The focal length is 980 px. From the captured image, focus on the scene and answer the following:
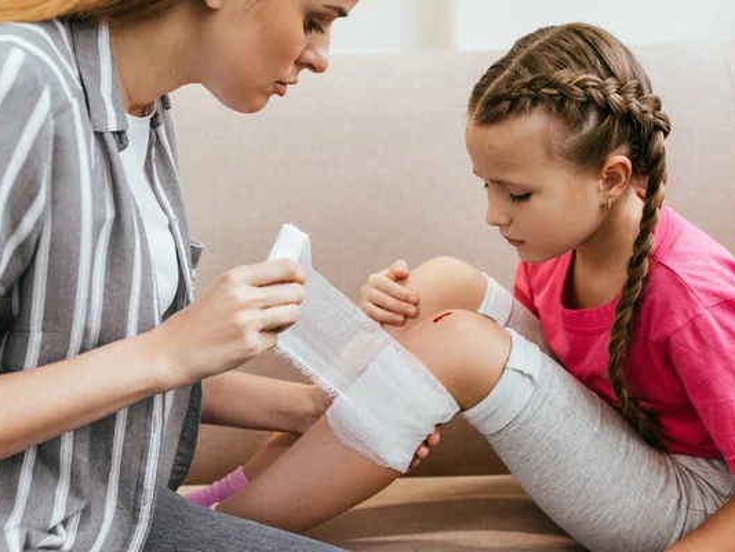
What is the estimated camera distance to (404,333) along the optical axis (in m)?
1.31

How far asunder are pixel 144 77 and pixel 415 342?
0.43m

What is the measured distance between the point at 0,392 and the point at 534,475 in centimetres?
64

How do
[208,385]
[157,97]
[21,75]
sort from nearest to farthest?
[21,75] < [157,97] < [208,385]

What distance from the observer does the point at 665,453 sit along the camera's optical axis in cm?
125

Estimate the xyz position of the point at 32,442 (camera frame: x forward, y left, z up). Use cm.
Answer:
(82, 28, -14)

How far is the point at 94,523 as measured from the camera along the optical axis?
3.04 feet

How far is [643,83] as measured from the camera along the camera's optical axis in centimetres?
121

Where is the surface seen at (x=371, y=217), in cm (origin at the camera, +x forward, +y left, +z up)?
(148, -1, 9)

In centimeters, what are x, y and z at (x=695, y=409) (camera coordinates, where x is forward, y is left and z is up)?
(118, -40, -16)

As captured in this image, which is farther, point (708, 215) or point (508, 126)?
point (708, 215)

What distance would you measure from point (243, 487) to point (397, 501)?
9.4 inches

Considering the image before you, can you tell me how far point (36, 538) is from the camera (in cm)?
87

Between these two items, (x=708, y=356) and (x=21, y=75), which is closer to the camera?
(x=21, y=75)

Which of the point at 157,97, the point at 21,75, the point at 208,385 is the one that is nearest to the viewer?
the point at 21,75

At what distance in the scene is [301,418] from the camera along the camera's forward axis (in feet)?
4.21

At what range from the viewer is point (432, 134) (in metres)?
1.51

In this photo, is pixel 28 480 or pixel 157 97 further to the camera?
pixel 157 97

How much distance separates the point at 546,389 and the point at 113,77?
1.97 ft

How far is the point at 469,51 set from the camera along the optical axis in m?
1.55

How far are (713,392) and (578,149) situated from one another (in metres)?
0.32

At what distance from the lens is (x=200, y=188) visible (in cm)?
148

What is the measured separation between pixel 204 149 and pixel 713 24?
40.0 inches
